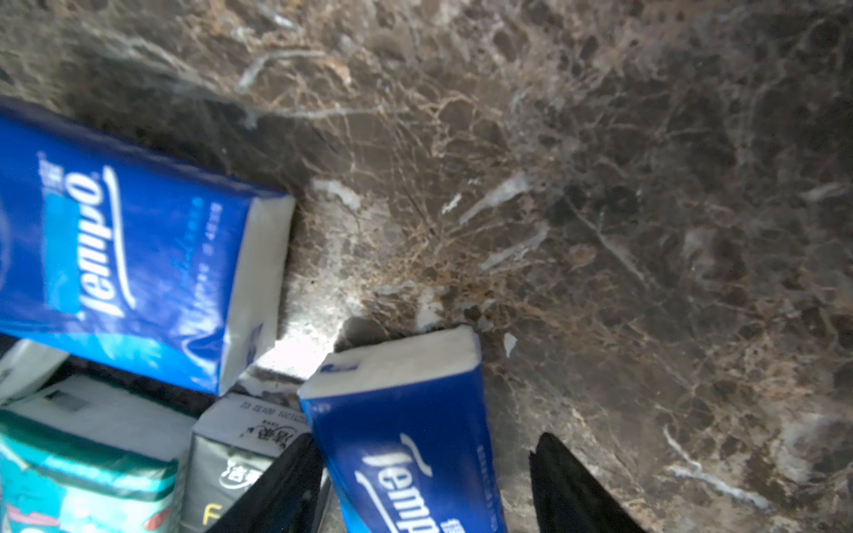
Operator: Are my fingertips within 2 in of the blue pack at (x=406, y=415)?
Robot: yes
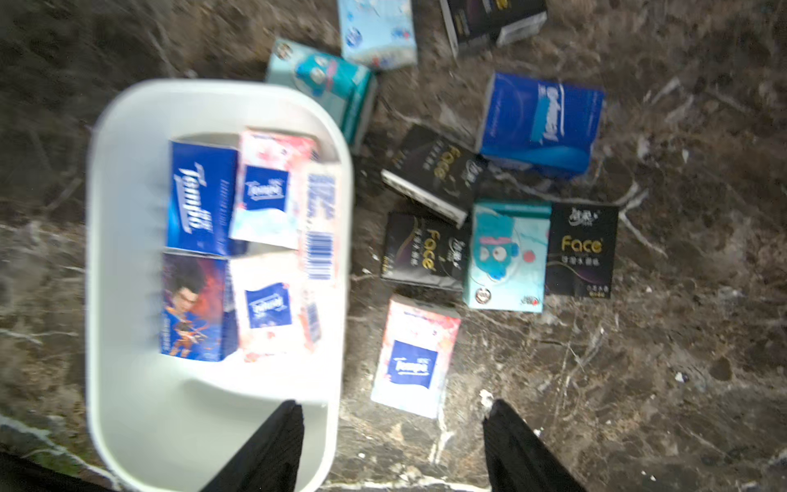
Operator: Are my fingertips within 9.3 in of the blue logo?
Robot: yes
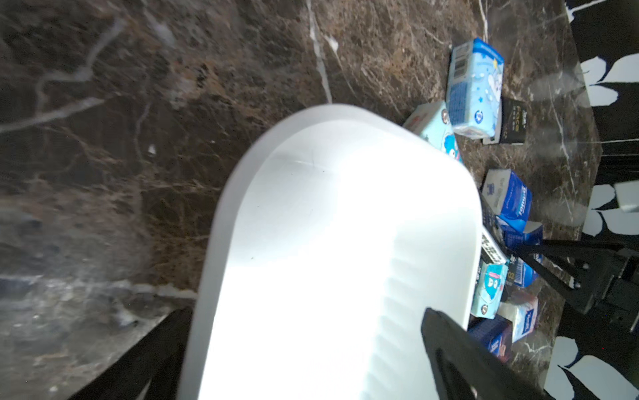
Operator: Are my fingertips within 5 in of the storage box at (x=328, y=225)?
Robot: yes
